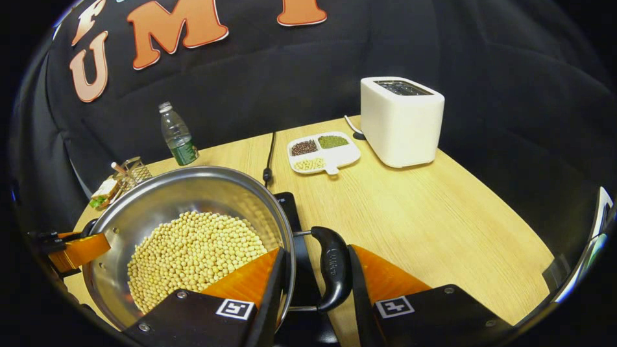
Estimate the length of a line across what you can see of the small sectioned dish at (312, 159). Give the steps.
Real size ≈ 16.4 cm
Edges: (289, 161), (358, 148)
Size in the image = √((358 − 289)² + (161 − 148)²) = 70 px
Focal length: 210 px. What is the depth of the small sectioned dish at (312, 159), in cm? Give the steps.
Depth = focal length × real size ÷ size in the image = 210 × 16.4 ÷ 70 = 49.2 cm
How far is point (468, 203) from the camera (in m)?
0.287
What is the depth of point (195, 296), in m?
0.066
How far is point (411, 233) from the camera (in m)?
0.270
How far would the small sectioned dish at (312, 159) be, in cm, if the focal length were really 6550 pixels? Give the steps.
Depth = focal length × real size ÷ size in the image = 6550 × 16.4 ÷ 70 = 1534.6 cm
